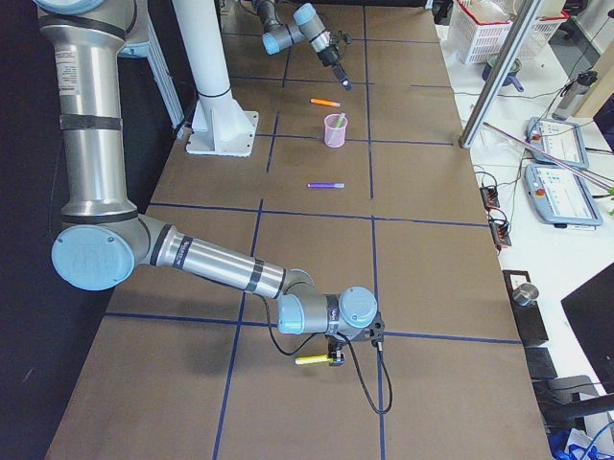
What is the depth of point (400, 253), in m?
1.16
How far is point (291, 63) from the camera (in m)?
1.79
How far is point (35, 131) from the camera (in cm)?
81.9
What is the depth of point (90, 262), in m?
0.57
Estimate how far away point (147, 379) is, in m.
0.94
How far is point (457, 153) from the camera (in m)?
1.42
